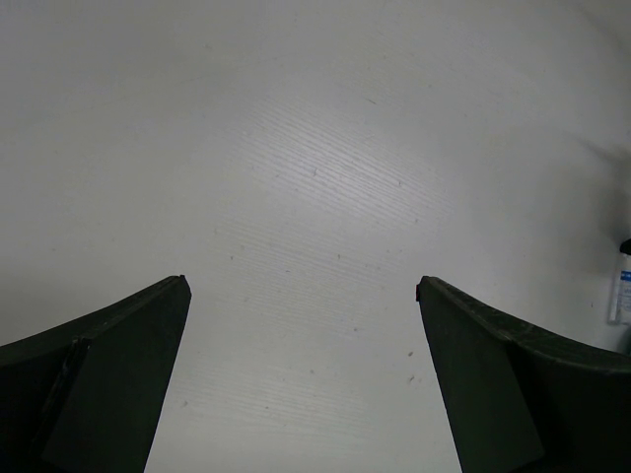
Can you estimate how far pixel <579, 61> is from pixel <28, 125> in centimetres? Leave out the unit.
55.4

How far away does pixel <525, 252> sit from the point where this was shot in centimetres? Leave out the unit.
43.9

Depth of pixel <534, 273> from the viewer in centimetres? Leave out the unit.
44.6

